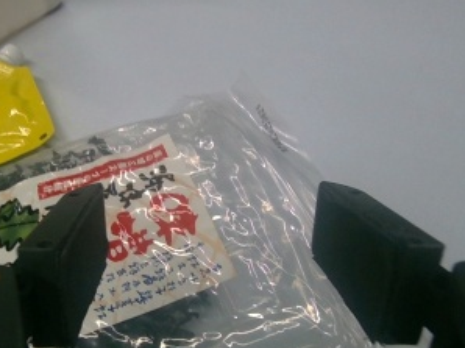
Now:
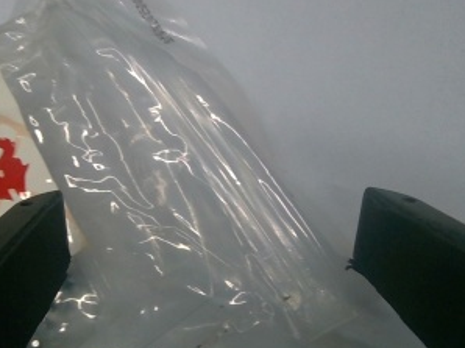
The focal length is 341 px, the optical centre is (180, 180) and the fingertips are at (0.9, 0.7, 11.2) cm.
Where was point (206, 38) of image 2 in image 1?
[310, 154]
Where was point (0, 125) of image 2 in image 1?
[177, 185]
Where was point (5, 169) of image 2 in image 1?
[181, 215]
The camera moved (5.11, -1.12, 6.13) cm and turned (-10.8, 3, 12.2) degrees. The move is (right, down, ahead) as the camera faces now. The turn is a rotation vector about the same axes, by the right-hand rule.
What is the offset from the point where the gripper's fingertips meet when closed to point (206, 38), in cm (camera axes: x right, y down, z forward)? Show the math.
In image 1: (310, 154)
Lens distortion: small
Corrected for the turn = (310, 154) rotated by (10.8, -3, -12.2) degrees = (279, 63)
Parallax in x = 279 - 206 = 73 px
Pixels from centre = 279 - 180 = 99 px
Depth = (focal length * move right - pixels from centre * move ahead) / parallax = (341 * 5.11 - 99 * 6.13) / 73 = (1742.51 - 606.87) / 73 = 1135.64 / 73 = 15.6 cm
Right of the camera = (x - centre x) * depth / focal length = (206 - 180) * 15.6 / 341 = 1.2 cm
Down from the camera = (y - centre y) * depth / focal length = (38 - 180) * 15.6 / 341 = -6.5 cm
Offset = (right, down, depth) - fingertips = (1.2, -6.5, 15.6) - (0.9, 0.7, 11.2) = (0.3, -7.2, 4.4) cm
Is that point where the fingertips would close? no
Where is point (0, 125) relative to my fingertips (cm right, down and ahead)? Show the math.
In image 1: (177, 185)
Lens distortion: small
Corrected for the turn = (177, 185) rotated by (10.8, -3, -12.2) degrees = (153, 123)
Parallax in x = 153 - 0 = 153 px
Pixels from centre = 153 - 180 = -27 px
Depth = (focal length * move right - pixels from centre * move ahead) / parallax = (341 * 5.11 - (-27) * 6.13) / 153 = (1742.51 - (-165.51)) / 153 = 1908.02 / 153 = 12.5 cm
Right of the camera = (x - centre x) * depth / focal length = (0 - 180) * 12.5 / 341 = -6.6 cm
Down from the camera = (y - centre y) * depth / focal length = (125 - 180) * 12.5 / 341 = -2.0 cm
Offset = (right, down, depth) - fingertips = (-6.6, -2.0, 12.5) - (0.9, 0.7, 11.2) = (-7.5, -2.7, 1.3) cm
Is that point where the fingertips would close? no
